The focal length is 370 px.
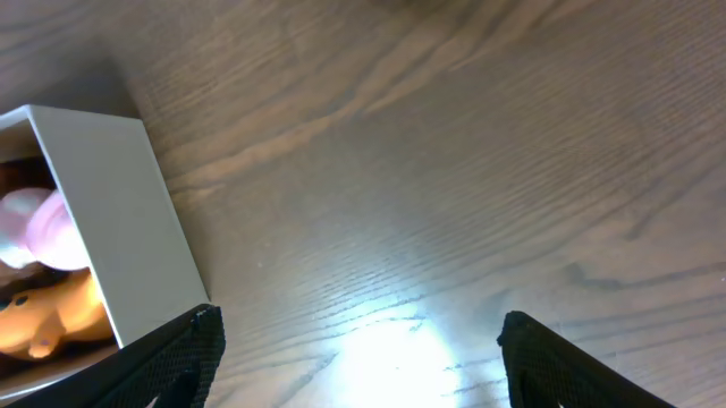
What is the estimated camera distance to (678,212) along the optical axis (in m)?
0.275

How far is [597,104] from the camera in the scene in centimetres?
27.6

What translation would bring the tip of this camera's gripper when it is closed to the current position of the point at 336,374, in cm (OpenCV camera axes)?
(-2.1, 12.3, 24.0)

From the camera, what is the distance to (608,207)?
0.928 feet

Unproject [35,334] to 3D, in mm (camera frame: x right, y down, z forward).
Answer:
(-261, 107, 295)

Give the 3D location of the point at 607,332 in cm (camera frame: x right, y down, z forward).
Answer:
(19.9, 10.5, 29.3)

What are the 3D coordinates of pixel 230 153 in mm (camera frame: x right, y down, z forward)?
(-115, -43, 328)

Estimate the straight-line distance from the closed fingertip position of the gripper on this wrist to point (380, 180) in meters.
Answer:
0.221

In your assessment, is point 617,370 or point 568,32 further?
point 617,370

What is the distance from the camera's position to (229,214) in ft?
1.097

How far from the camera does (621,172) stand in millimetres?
279

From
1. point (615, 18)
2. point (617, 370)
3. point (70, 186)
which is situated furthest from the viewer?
point (617, 370)

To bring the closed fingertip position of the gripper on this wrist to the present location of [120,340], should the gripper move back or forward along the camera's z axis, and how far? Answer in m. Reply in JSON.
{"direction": "forward", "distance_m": 0.147}

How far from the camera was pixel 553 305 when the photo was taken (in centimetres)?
29.8

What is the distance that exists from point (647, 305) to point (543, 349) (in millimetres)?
289

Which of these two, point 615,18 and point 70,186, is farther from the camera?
point 615,18

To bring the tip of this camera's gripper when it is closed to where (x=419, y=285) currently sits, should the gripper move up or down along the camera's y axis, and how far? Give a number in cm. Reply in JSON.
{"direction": "down", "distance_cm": 3.6}

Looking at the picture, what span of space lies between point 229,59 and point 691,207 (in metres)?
0.387

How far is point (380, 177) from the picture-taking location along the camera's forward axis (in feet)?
1.013

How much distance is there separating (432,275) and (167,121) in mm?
274

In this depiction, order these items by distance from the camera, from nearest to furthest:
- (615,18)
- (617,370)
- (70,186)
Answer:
(70,186) → (615,18) → (617,370)

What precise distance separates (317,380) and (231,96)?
26.8cm

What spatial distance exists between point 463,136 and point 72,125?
294 mm

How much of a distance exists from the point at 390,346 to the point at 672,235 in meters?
0.239

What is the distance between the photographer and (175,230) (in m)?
0.332

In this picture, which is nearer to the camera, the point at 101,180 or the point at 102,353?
the point at 101,180

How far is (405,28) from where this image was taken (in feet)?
0.958
